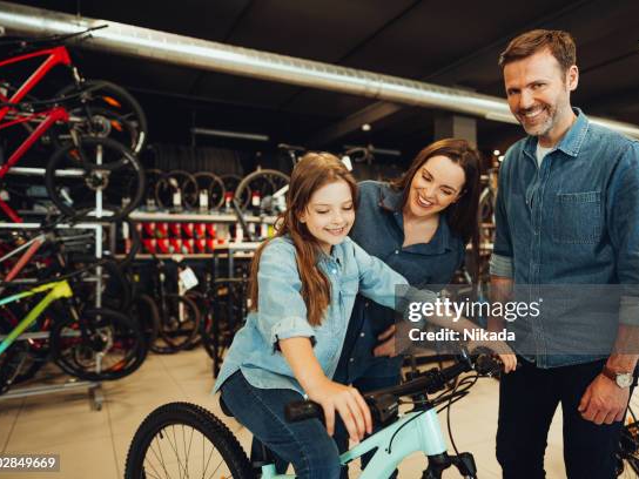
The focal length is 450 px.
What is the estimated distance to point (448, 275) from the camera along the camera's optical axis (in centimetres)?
158

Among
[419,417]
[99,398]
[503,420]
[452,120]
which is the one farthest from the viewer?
[452,120]

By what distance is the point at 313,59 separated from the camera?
17.8 feet

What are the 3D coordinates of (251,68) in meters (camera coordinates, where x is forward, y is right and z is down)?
(4.45, -0.66, -1.67)

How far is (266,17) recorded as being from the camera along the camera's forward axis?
444 cm

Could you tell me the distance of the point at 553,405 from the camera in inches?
50.5

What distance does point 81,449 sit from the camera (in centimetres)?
267

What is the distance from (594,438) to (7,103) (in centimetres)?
433

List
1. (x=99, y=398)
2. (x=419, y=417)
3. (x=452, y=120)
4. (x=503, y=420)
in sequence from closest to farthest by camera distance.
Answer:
(x=419, y=417) → (x=503, y=420) → (x=99, y=398) → (x=452, y=120)

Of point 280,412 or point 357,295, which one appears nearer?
point 280,412

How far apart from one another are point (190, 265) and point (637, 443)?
19.1 ft

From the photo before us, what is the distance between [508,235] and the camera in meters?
1.40

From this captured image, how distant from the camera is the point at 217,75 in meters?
6.03

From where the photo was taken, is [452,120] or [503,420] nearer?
[503,420]

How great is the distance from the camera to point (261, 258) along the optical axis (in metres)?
1.18

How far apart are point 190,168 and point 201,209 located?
1347 mm

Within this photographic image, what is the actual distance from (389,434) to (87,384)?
3017 mm

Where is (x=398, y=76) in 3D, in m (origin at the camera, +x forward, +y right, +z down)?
(5.97, 1.05, -2.15)

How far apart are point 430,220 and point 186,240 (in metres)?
5.57

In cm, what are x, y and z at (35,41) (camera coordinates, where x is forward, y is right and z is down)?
(362, -223, -156)

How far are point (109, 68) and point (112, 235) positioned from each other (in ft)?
7.48

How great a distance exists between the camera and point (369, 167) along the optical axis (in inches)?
373

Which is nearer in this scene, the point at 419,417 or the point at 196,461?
the point at 419,417
